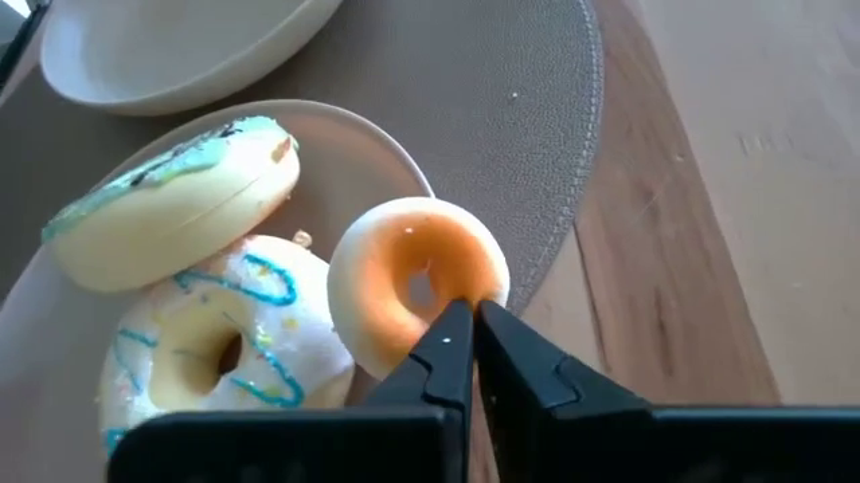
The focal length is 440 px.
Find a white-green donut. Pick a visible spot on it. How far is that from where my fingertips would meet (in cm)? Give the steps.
Where the fingertips would meet: at (477, 319), depth ≈ 10.9 cm
White-green donut: at (176, 201), depth ≈ 12.6 cm
Ahead = object depth - fingertip depth = 12.6 - 10.9 = 1.7 cm
Right of the fingertips ≈ -8.6 cm
Down from the fingertips ≈ -3.1 cm
Total distance = √(ahead² + right² + down²) = √(1.7² + (-8.6)² + (-3.1)²) = 9.3 cm
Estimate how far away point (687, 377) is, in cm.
12.5
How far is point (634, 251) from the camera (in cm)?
14.5
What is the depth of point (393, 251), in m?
0.11
